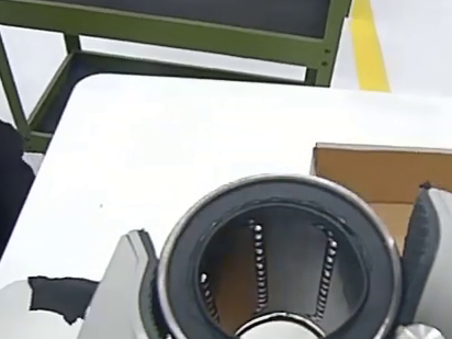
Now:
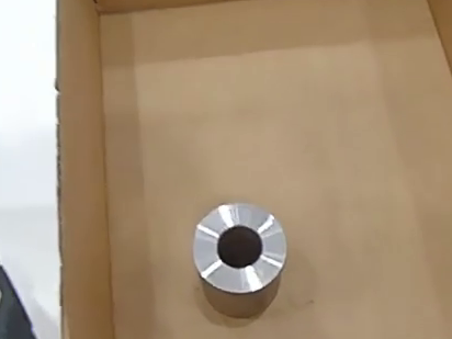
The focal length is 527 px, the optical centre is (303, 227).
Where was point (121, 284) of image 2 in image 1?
out of view
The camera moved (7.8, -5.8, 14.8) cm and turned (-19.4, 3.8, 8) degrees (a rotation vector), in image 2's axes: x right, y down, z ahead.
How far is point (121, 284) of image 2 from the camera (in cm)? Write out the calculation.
In image 1: out of view, so can't triangulate
Depth ≈ 24.8 cm
